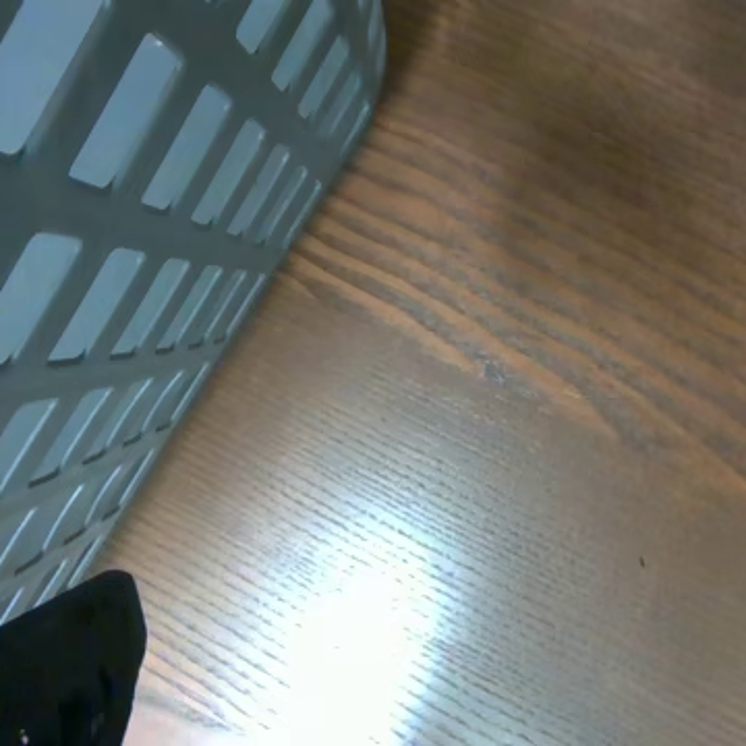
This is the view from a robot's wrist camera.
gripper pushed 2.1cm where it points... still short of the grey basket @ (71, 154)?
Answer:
Yes
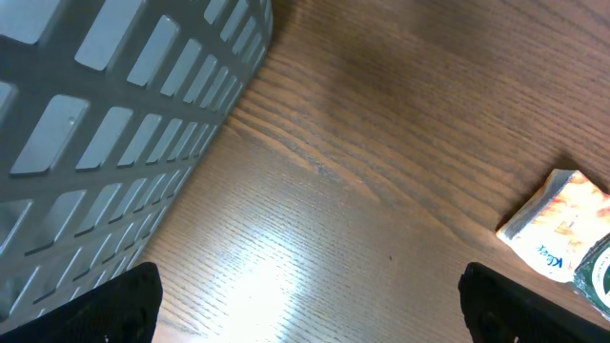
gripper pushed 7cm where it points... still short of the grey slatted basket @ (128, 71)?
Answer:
No
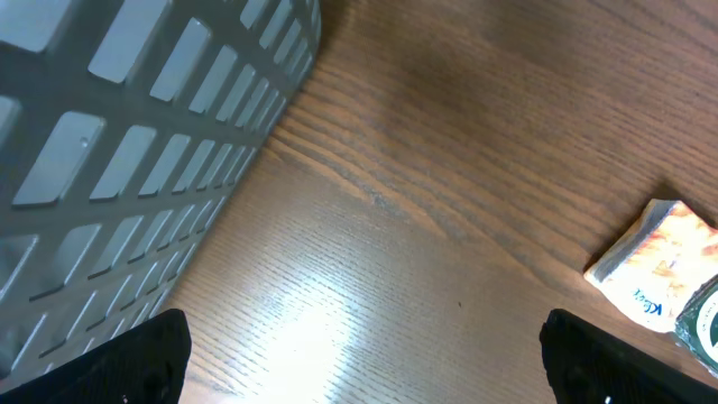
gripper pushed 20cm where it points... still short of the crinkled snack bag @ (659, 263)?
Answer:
No
